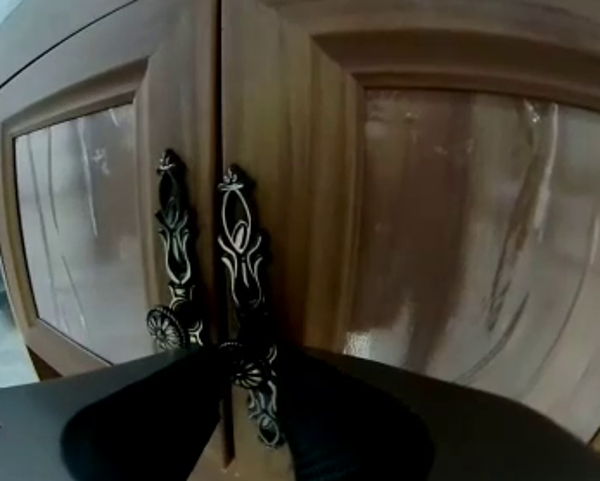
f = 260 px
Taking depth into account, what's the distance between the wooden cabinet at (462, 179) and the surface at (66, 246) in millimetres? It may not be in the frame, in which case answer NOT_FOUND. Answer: 228 millimeters
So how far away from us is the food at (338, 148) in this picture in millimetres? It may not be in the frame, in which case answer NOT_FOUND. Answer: NOT_FOUND
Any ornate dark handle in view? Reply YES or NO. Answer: YES
